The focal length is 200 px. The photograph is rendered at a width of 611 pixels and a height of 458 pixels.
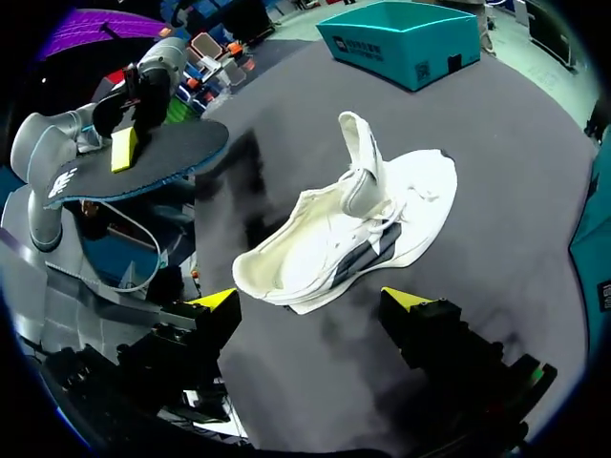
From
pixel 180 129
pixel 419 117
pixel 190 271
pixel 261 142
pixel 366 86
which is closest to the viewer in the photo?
pixel 180 129

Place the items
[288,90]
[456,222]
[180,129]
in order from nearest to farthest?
1. [180,129]
2. [456,222]
3. [288,90]

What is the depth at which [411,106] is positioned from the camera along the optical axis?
305 mm

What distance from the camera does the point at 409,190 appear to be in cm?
18.5

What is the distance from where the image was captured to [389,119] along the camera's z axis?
0.318 meters

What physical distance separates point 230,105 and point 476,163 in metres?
0.883

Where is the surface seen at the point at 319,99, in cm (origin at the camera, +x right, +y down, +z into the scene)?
(2.3, -29.4, 43.5)

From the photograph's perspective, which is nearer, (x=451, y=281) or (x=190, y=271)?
(x=451, y=281)

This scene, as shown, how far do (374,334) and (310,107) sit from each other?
0.476m

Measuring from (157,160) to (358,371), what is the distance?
1.006ft

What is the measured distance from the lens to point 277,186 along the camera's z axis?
378 millimetres

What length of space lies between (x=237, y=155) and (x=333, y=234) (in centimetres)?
38.9

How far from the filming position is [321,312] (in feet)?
0.816

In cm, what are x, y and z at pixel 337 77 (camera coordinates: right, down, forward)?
(7.4, -38.4, 44.7)

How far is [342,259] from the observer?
0.175 meters

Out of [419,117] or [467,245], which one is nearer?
[467,245]

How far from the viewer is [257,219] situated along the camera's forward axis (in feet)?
1.207

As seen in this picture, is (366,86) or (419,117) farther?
(366,86)

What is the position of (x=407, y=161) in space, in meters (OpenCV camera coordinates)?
(0.112, -0.067, 0.208)

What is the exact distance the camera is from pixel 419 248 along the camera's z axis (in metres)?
0.205

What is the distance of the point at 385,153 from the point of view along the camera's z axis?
297 millimetres

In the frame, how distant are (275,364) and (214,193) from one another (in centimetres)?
42.1

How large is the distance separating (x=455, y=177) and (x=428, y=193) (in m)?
0.051
